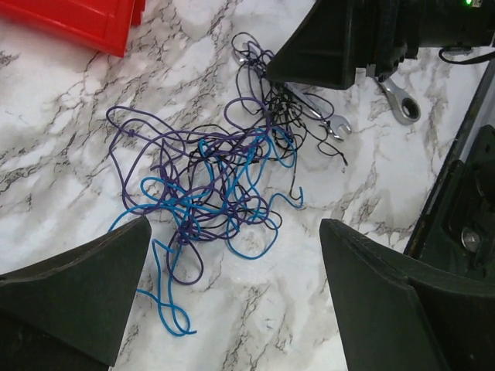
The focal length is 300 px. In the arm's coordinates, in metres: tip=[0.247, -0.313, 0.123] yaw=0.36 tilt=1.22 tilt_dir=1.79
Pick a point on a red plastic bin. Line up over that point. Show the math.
Red plastic bin: at (97, 23)
Going straight down, the gripper lands at: (195, 251)
Error right in the picture: about -0.089 m
Error up in the picture: about 0.152 m
Picture right, in the arm's axes = (cos(yaw), sin(yaw)) = (cos(0.36), sin(0.36)) = (0.936, 0.352)
Picture up, in the arm's axes = (-sin(yaw), cos(yaw)) = (-0.352, 0.936)
Move = error right * picture right + error up * picture up = -0.089 * (0.936, 0.352) + 0.152 * (-0.352, 0.936) = (-0.137, 0.111) m
Target = tip + move = (0.247, -0.313) + (-0.137, 0.111) = (0.110, -0.202) m
Length of the move = sqrt((-0.137)^2 + 0.111^2) = 0.176 m
Lined up before the move (within 0.02 m)? 0.176 >= 0.02, so no
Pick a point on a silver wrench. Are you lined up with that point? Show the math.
Silver wrench: at (406, 110)
Going straight down, the gripper lands at: (195, 251)
Error right in the picture: about 0.254 m
Error up in the picture: about 0.183 m
Picture right, in the arm's axes = (cos(yaw), sin(yaw)) = (cos(0.36), sin(0.36)) = (0.936, 0.352)
Picture up, in the arm's axes = (-sin(yaw), cos(yaw)) = (-0.352, 0.936)
Move = error right * picture right + error up * picture up = 0.254 * (0.936, 0.352) + 0.183 * (-0.352, 0.936) = (0.173, 0.261) m
Target = tip + move = (0.247, -0.313) + (0.173, 0.261) = (0.420, -0.052) m
Length of the move = sqrt(0.173^2 + 0.261^2) = 0.313 m
Lined up (within 0.02 m)? 0.313 >= 0.02, so no
